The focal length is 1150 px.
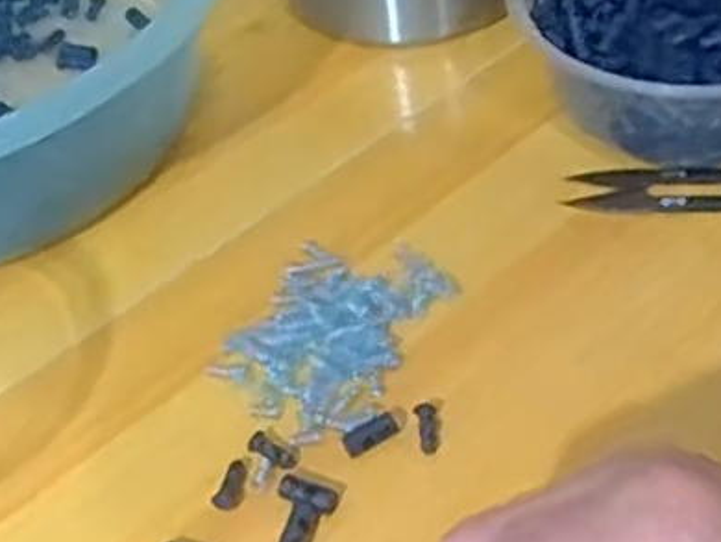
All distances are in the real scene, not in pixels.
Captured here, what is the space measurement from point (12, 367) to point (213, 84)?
0.164 m

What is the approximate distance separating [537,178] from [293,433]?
141 mm

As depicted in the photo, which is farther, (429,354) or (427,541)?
(429,354)

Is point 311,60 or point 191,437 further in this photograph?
point 311,60

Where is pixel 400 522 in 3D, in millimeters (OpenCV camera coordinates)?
(12, 76, 350)

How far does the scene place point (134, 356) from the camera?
0.407m

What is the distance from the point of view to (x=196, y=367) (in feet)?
1.313

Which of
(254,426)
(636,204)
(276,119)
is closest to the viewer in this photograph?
(254,426)

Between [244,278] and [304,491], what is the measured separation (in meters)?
0.097

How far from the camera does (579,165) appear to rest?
0.435 meters

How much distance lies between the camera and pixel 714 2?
431 mm

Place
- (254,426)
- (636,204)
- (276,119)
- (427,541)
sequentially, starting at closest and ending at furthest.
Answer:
(427,541)
(254,426)
(636,204)
(276,119)

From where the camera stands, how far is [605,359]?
377 millimetres

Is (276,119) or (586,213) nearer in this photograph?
(586,213)

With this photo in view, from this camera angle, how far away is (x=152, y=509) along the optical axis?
0.363 metres

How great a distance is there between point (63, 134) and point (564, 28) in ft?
0.629

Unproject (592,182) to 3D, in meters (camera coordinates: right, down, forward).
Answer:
(0.087, -0.033, 0.428)

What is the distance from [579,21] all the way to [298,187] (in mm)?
128

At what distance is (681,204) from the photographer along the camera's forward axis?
0.418 m

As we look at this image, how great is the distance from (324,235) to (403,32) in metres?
0.130

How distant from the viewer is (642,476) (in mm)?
227

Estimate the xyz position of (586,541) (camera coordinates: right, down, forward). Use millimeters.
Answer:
(44, 53, 225)

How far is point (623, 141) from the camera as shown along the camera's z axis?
1.403 ft
